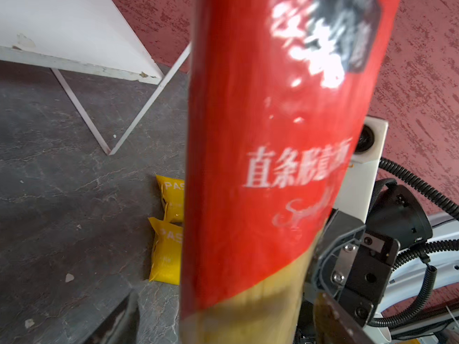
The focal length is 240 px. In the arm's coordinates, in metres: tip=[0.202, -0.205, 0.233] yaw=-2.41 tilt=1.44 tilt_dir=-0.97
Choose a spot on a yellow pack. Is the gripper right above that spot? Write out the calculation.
Yellow pack: pixel (167, 248)
Where the gripper would land: (224, 307)
Gap right in the picture ≈ 0.073 m (measured in the arm's xy plane; from this camera angle, the point appears left of the landing spot)
Gap up in the picture ≈ 0.167 m
Picture right, in the arm's axes = (cos(yaw), sin(yaw)) = (cos(-2.41), sin(-2.41)) = (-0.744, -0.668)
Picture up, in the arm's axes = (-sin(yaw), cos(yaw)) = (0.668, -0.744)
Move = gap right × picture right + gap up × picture up = 0.073 × (-0.744, -0.668) + 0.167 × (0.668, -0.744) = (0.057, -0.173) m
Target = tip + move = (0.202, -0.205) + (0.057, -0.173) = (0.259, -0.378) m
Length of the move = √(0.057² + (-0.173)²) = 0.182 m
Lined up (within 0.02 m)? 0.182 ≥ 0.02, so no
